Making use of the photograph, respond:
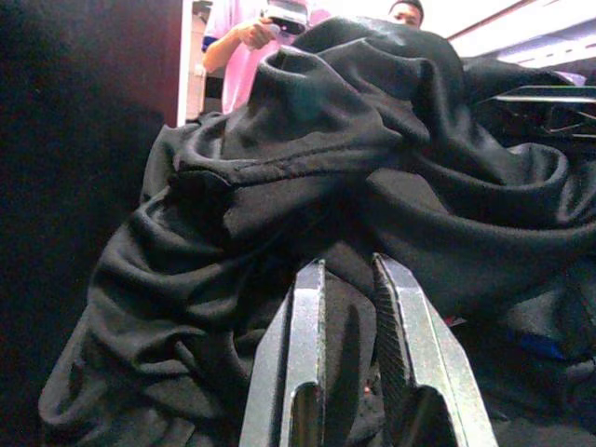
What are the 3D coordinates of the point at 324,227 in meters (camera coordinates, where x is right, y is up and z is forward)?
(0.011, -0.002, 0.160)

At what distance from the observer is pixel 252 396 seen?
0.225 ft

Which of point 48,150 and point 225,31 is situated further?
point 225,31

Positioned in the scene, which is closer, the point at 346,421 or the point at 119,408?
the point at 346,421

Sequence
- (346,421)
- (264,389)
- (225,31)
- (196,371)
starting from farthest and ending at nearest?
(225,31)
(196,371)
(346,421)
(264,389)

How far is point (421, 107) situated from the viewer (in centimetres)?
15.2

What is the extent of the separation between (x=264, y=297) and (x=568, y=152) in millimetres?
142

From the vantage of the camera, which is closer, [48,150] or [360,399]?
[360,399]

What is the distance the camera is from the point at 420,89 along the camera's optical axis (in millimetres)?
151

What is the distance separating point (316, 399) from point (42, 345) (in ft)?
0.452

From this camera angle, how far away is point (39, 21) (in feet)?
0.452

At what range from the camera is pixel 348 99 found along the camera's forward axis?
14.6cm

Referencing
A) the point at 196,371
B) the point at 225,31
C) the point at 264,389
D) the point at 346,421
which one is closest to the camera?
the point at 264,389

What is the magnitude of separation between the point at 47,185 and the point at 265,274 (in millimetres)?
94

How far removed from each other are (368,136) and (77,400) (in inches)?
5.69

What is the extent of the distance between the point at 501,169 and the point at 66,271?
0.616 ft

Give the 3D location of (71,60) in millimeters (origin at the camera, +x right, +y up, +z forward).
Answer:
(-97, 70, 160)

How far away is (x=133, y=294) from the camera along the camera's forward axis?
15.3 cm

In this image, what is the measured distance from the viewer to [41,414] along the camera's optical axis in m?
0.141

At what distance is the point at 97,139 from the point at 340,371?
16.3 cm

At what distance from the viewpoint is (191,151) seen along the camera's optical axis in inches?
6.24

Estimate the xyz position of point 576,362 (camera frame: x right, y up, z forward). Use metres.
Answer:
(0.113, -0.057, 0.152)

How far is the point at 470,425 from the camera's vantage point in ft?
0.200
